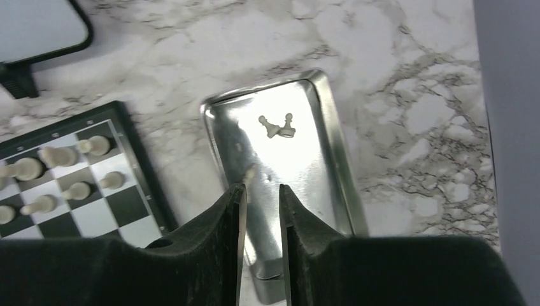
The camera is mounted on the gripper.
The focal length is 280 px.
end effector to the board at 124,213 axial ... 4.2 cm.
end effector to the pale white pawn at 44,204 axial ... 4.1 cm.
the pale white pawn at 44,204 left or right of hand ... Left.
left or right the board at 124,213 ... Left.
